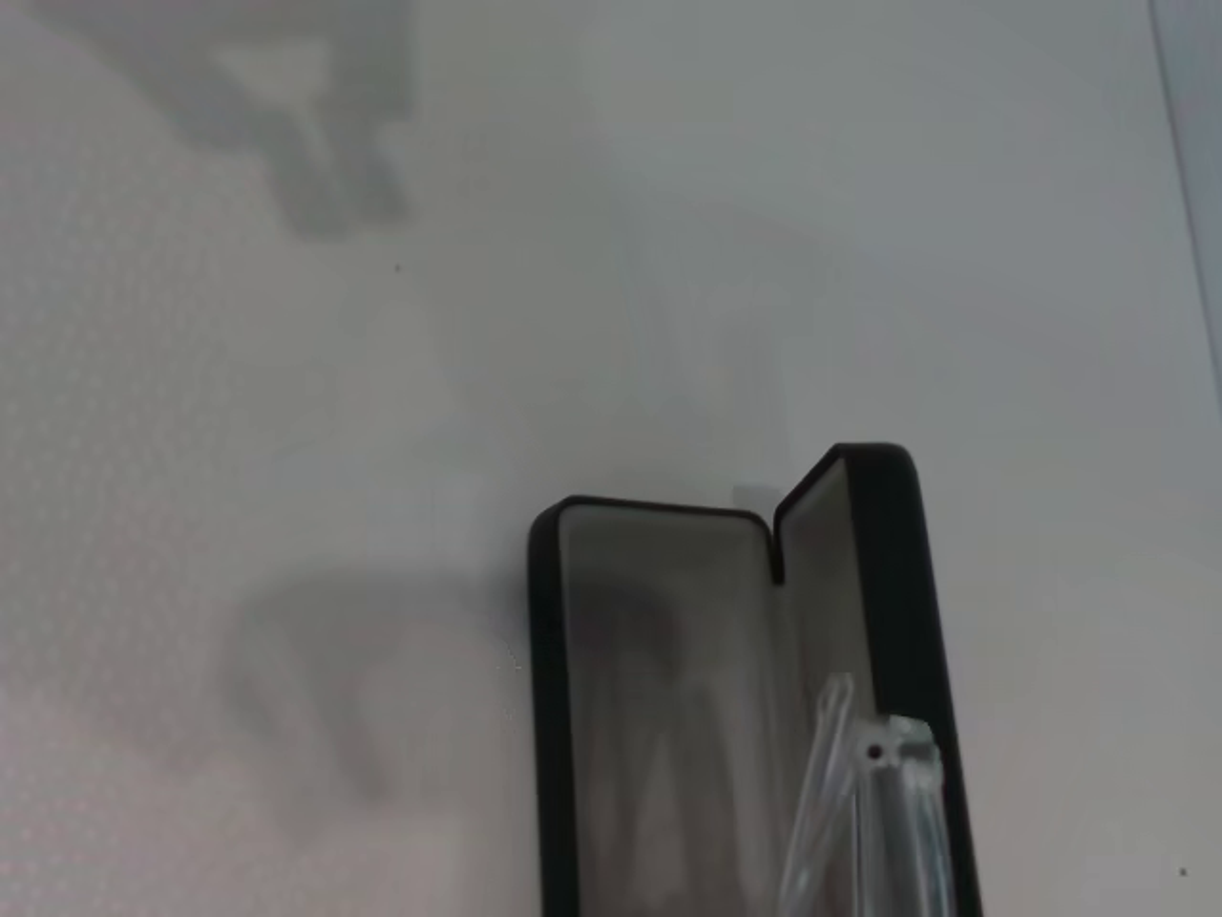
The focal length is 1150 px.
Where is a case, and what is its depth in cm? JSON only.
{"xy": [694, 629], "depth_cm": 28.7}
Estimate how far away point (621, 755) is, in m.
0.270
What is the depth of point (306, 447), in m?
0.265
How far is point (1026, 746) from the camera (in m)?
0.347
